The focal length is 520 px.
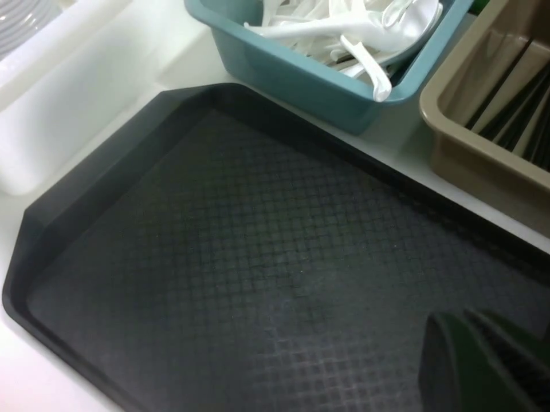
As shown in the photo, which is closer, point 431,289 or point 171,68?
point 431,289

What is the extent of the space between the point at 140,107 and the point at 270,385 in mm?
305

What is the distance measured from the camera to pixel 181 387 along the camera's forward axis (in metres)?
0.385

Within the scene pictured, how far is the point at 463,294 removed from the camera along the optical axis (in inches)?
17.27

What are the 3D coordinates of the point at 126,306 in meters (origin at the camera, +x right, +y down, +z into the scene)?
(-0.119, 0.081, 0.415)

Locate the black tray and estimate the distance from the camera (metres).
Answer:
[239, 229], 0.459 metres

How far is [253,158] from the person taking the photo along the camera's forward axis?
0.502m

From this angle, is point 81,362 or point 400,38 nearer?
point 81,362

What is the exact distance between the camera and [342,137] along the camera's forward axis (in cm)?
52.3

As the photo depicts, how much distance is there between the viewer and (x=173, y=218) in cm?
46.1

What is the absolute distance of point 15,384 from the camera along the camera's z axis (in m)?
0.380

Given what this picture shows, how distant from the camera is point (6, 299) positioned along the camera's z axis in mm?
407

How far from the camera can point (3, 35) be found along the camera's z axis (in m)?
0.415

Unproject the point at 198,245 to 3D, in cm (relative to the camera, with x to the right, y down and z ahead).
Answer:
(-6.6, 3.4, 44.9)

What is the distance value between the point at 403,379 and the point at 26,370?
0.931ft

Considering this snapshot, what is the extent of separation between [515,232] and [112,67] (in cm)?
39.4

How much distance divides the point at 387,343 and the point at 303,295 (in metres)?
0.076
